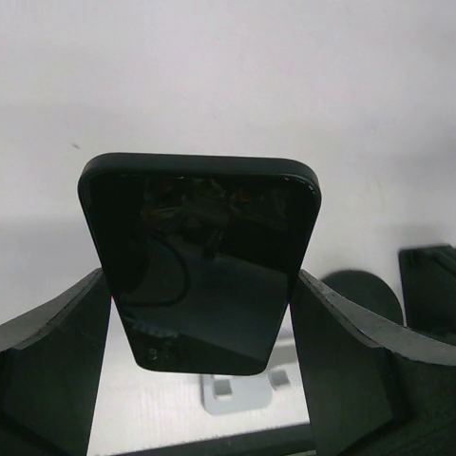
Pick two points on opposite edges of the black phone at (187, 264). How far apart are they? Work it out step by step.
True span ≈ 6.8 cm
Endpoints: (101, 261), (299, 268)
Span in the image = sqrt((299 - 101)^2 + (268 - 261)^2) = 198 px
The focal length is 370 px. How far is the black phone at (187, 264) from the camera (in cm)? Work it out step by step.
Depth = focal length * true span / span in the image = 370 * 6.8 / 198 = 12.7 cm
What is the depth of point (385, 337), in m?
0.08
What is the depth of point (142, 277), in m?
0.13
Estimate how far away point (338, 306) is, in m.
0.10
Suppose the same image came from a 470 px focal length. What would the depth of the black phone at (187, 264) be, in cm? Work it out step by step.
Depth = focal length * true span / span in the image = 470 * 6.8 / 198 = 16.1 cm
